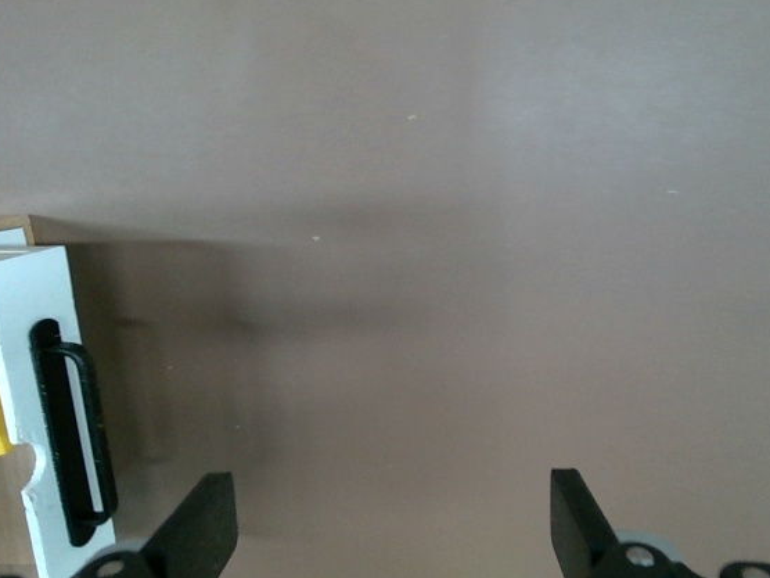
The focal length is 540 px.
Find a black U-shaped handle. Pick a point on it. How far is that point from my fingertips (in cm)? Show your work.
Where the fingertips would meet: pixel (393, 478), depth ≈ 16.4 cm
Black U-shaped handle: pixel (51, 351), depth ≈ 41.9 cm
Forward = object depth - fingertip depth = 41.9 - 16.4 = 25.5 cm
Right of the fingertips ≈ -28.7 cm
Down from the fingertips ≈ -0.6 cm
Total distance = √(forward² + right² + down²) = √(25.5² + (-28.7)² + (-0.6)²) = 38.4 cm
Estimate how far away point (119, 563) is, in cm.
10.5
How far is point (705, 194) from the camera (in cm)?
49.4
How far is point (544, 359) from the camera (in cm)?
54.7
